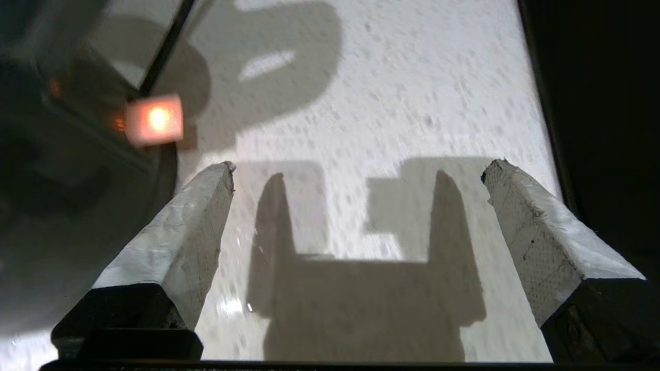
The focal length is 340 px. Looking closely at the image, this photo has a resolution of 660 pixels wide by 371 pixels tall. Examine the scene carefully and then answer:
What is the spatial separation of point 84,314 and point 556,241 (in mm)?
110

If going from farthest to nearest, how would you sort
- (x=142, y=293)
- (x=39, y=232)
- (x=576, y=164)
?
(x=576, y=164), (x=39, y=232), (x=142, y=293)

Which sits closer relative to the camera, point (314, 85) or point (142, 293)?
point (142, 293)

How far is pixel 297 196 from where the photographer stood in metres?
0.168

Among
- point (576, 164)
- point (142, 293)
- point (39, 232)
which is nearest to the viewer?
point (142, 293)

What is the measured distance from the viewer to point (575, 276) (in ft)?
0.249

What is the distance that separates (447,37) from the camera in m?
0.196

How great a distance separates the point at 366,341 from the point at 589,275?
0.300 ft

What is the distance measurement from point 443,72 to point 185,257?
0.542 feet

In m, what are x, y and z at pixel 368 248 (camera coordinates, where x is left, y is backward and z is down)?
(-0.018, -0.156, 0.028)

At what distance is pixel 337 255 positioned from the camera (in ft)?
0.511

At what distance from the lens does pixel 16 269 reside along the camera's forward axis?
0.375 feet

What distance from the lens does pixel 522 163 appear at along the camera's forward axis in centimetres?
16.4

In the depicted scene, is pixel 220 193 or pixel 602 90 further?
pixel 602 90

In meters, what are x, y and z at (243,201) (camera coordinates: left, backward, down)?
(0.044, -0.170, 0.006)

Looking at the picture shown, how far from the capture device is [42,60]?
0.277 feet

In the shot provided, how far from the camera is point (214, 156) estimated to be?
0.592 ft

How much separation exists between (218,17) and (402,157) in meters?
0.155

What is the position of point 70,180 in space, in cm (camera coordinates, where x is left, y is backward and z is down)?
(9.0, -11.4, -0.3)

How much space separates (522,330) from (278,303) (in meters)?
0.104

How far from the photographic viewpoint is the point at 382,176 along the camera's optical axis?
16.8 cm

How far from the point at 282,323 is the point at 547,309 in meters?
0.102

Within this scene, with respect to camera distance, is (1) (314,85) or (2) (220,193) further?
(1) (314,85)
